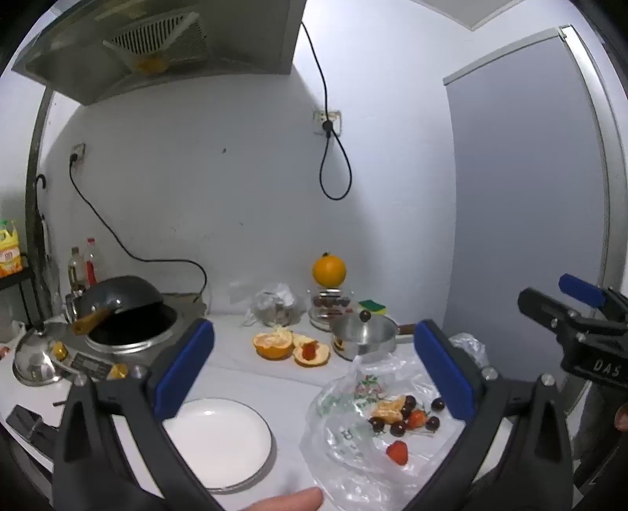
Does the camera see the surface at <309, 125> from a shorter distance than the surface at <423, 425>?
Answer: no
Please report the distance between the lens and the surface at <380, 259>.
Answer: about 0.840 meters
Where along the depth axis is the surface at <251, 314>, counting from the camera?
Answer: about 0.713 meters
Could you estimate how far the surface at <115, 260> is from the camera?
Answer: about 0.662 meters
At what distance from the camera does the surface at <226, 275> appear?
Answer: about 0.754 meters
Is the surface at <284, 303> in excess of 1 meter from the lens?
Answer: no
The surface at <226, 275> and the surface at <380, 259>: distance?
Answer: about 0.533 meters
